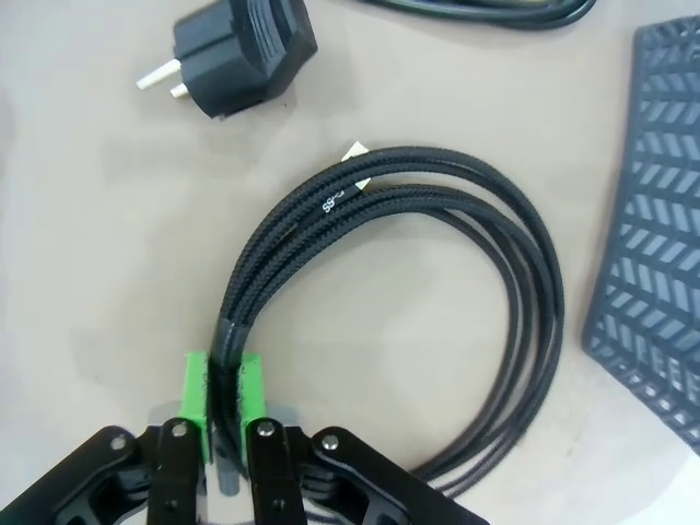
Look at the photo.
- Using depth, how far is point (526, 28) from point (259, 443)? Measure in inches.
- ~6.3 in.
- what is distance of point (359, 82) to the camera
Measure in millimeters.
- ~134 mm.
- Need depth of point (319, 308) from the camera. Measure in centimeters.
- ~16.2 cm.
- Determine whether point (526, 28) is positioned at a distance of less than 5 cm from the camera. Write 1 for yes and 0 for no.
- 0
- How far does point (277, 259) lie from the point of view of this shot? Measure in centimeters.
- ~12.6 cm.
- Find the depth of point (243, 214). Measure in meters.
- ~0.157 m.
